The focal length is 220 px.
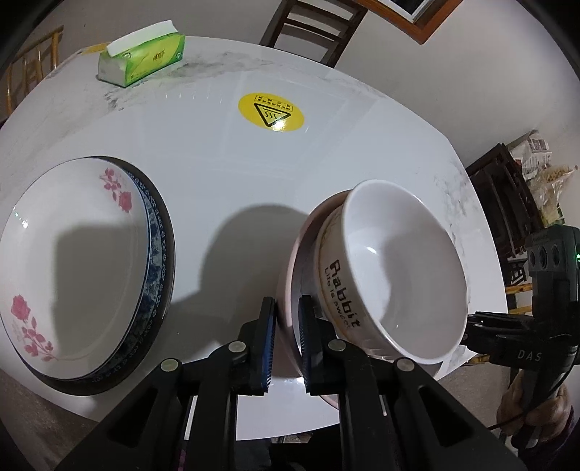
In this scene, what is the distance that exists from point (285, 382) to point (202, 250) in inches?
5.04

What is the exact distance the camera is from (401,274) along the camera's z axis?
0.500ft

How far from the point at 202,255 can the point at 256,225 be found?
0.183 ft

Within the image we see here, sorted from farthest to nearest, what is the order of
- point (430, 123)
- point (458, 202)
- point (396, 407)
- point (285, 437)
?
point (430, 123) > point (458, 202) > point (285, 437) > point (396, 407)

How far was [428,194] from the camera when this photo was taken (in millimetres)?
351

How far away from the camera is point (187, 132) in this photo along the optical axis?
21.1 cm

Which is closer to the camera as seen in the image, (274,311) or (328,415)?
(274,311)

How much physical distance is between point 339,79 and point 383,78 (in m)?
0.813

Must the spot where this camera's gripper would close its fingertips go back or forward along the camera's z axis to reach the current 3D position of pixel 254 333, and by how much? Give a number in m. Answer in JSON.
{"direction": "back", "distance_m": 0.045}

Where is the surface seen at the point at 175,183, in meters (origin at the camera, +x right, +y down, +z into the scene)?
(-0.107, -0.059, 0.185)

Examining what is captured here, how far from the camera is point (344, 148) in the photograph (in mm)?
296

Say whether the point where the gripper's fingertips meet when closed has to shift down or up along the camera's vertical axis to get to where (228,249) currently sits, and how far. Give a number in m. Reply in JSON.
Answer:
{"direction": "up", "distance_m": 0.032}

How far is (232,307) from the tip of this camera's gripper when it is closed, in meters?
0.058

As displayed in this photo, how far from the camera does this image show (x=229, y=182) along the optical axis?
0.206m

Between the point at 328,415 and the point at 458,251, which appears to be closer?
the point at 328,415

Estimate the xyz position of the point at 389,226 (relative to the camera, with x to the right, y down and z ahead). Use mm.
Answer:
(72, -14, 148)

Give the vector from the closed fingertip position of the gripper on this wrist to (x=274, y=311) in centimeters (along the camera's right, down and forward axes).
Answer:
(-0.7, -0.5, -2.9)

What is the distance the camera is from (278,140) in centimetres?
25.3

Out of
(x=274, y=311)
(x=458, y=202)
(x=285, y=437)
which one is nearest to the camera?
(x=274, y=311)

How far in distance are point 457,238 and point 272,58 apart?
54.3cm

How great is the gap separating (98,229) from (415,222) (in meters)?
0.250

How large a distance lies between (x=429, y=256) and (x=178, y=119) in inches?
11.67

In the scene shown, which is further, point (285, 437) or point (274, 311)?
point (285, 437)

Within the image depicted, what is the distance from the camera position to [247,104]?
0.865 feet

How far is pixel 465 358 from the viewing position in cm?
24.9

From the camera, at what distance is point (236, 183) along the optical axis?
0.209 m

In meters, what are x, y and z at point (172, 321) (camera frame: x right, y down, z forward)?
(-0.088, 0.056, 0.145)
